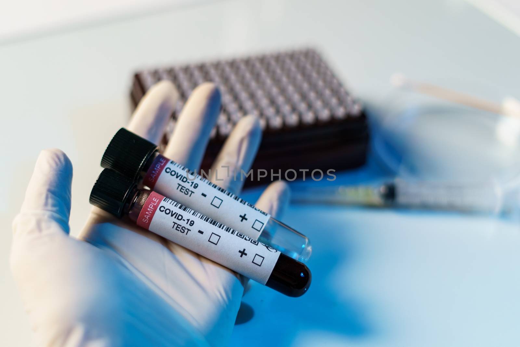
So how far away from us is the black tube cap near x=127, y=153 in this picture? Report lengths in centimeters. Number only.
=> 27.1
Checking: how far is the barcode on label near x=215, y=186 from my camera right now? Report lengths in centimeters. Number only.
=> 28.1
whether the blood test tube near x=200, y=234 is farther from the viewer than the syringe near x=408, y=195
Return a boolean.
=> false
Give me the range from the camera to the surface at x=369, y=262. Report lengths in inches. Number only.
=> 12.5
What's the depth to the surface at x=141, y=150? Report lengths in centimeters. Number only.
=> 27.2
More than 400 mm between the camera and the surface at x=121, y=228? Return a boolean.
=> false
